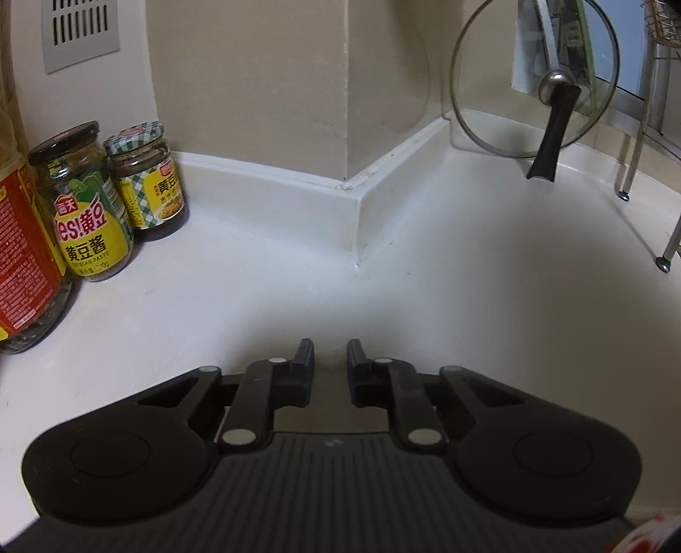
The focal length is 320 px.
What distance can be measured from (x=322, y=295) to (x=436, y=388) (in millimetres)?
126

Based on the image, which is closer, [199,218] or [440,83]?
[199,218]

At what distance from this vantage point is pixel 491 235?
270 mm

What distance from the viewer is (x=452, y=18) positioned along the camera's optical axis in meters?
0.331

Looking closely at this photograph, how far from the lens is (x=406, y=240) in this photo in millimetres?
257

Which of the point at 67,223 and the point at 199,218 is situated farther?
the point at 199,218

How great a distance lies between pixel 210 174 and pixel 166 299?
0.119m

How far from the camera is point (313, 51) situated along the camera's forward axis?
0.543ft

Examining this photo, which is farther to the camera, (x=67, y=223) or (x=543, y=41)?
(x=543, y=41)

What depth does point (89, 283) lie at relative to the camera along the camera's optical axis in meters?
0.217

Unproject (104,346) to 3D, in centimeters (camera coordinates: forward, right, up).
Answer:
(17.0, -15.3, -5.2)

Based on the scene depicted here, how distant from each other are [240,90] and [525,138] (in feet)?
1.695

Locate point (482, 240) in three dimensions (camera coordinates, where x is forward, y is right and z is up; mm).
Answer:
(263, 134, 25)

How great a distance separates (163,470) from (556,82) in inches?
20.13

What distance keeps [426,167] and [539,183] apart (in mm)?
206

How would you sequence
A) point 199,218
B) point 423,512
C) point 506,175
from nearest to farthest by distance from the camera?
point 423,512 → point 199,218 → point 506,175

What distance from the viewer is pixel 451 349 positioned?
174 millimetres

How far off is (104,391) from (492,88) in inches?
26.88

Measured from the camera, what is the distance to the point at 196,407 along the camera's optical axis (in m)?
0.070

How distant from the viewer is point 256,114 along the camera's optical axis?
0.215 m

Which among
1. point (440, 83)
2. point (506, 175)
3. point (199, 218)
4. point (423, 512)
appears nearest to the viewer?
point (423, 512)

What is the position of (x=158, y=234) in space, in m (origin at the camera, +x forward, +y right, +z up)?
(0.263, -0.160, 0.031)

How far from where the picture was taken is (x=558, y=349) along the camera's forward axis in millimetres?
167
